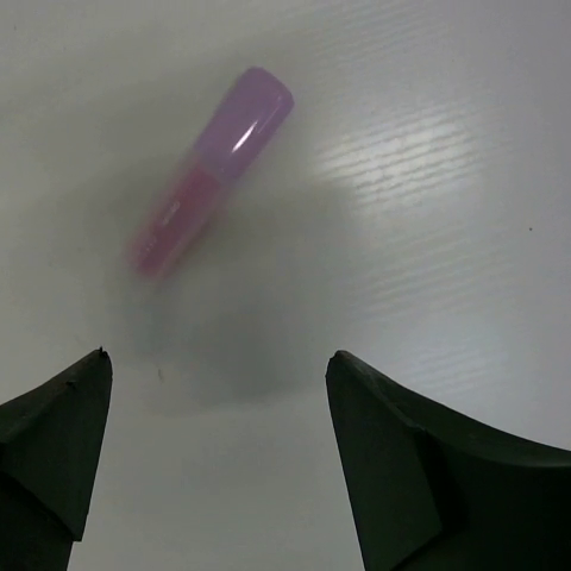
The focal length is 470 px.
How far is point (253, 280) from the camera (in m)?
0.22
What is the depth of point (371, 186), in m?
0.20
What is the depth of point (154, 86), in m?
0.20
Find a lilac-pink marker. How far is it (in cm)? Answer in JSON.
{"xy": [255, 107], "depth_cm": 18.6}
